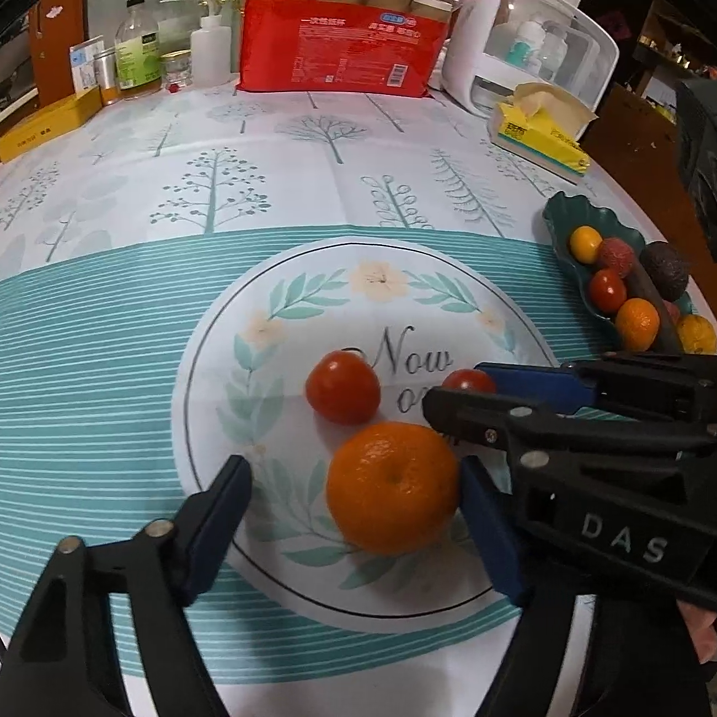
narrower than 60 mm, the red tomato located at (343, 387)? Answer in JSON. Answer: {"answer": true}
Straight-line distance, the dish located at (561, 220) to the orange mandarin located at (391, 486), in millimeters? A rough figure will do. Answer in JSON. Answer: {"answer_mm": 274}
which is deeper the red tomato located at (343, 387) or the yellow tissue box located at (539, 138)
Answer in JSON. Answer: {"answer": "yellow tissue box"}
